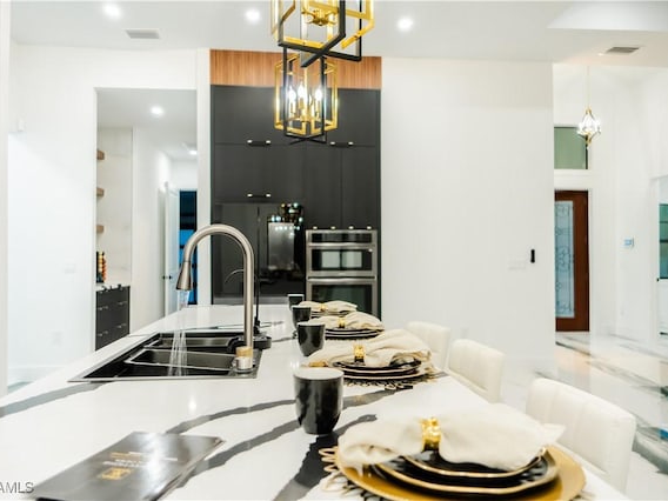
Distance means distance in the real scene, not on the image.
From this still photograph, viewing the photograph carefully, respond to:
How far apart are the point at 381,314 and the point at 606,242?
445 centimetres

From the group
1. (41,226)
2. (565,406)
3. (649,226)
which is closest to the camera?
(565,406)

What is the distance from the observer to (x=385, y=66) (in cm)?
511

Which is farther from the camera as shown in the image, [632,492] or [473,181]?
[473,181]

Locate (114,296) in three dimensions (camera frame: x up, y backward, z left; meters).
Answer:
(-0.50, -5.41, 2.35)

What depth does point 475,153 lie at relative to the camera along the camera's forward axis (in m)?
5.24

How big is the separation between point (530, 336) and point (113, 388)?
493 centimetres

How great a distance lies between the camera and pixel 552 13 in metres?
4.16

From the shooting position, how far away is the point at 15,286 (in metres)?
4.72

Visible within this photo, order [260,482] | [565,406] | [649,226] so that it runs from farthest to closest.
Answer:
[649,226], [565,406], [260,482]

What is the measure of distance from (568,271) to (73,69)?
23.0ft

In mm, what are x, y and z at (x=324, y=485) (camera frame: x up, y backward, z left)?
(-278, -600, 12)

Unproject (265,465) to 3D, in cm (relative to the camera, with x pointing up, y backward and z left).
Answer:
(-28, -66, 9)

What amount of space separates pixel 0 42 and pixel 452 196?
3952mm

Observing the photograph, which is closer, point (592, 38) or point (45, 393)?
point (45, 393)

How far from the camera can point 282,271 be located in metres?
4.55

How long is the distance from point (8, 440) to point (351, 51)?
473cm

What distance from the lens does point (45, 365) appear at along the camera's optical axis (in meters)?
4.68

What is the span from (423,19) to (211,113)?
6.68ft

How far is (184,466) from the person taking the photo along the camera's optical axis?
645 mm

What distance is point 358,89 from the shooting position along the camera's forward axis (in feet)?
15.7

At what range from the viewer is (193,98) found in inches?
197
